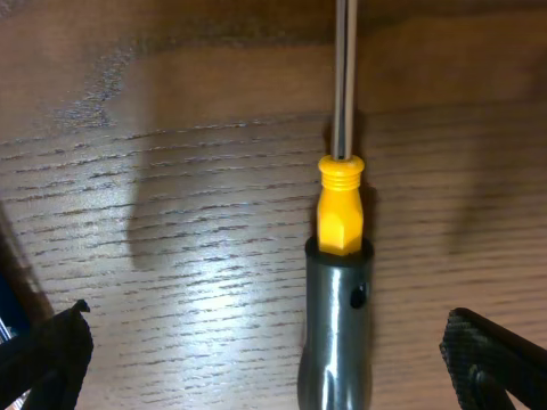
As far as I can tell, the spot at [298, 249] is 110mm from the camera.
As far as I can tell, the spot at [1, 132] is 93mm from the camera.
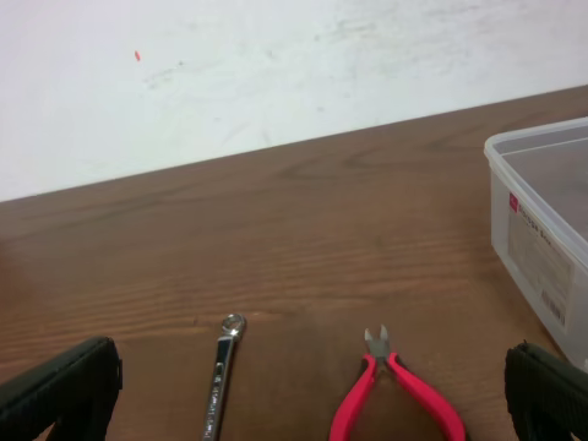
As far as I can tell, the spot at [338, 293] is 341mm from the camera.
As far as I can tell, the spot at [74, 87] is 580mm from the camera.
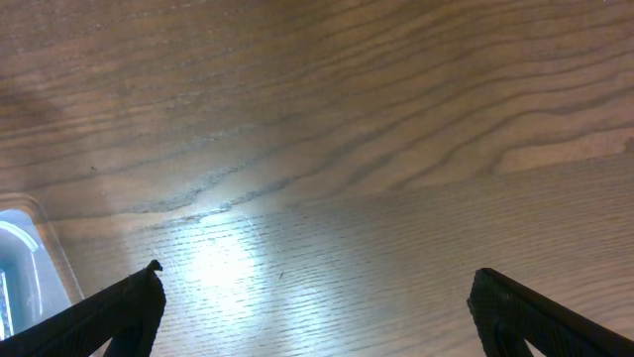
As far as I can tell, the spot at [49, 214] is 233mm from the camera.
As far as I can tell, the spot at [485, 327] is 85mm from the camera.
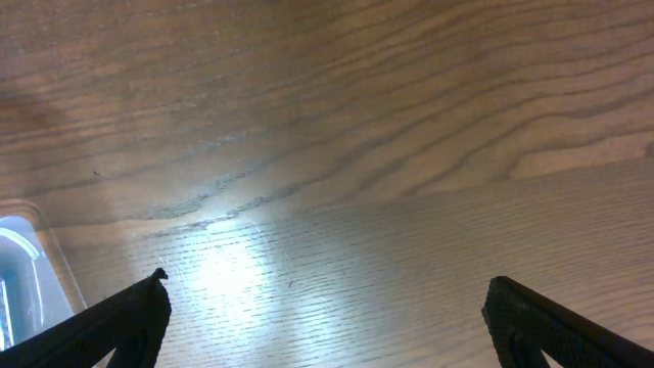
As far as I can tell, the spot at [234, 294] is 258mm from the camera.
As far as I can tell, the spot at [216, 270] is 251mm from the camera.
